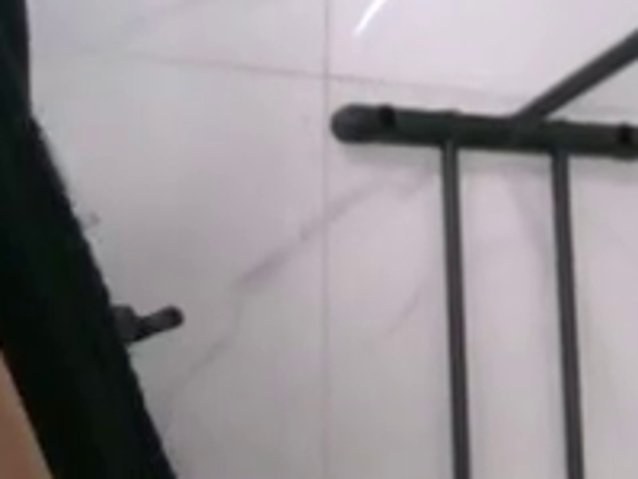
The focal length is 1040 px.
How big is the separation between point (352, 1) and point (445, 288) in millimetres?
349

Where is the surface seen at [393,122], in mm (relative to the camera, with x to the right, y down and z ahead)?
(82, -129, 1178)

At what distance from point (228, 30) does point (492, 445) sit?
21.81 inches

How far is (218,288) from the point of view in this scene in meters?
1.113

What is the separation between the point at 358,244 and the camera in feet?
3.837

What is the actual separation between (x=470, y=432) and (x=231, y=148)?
0.415 metres

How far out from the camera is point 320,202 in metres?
1.166

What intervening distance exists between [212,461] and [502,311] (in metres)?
0.380

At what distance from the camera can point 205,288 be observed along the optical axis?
1110 mm

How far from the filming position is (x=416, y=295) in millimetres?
1179

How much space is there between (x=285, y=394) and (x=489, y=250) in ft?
0.980

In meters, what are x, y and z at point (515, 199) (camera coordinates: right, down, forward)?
(0.229, -0.045, 1.238)

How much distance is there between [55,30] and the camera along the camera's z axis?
3.654ft

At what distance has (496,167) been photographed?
123.8 centimetres

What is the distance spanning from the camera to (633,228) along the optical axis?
128.0cm

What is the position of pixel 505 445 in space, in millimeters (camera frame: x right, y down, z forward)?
(211, 235, 1178)

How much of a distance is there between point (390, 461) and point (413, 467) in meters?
0.027

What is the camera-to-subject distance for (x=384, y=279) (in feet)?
3.841
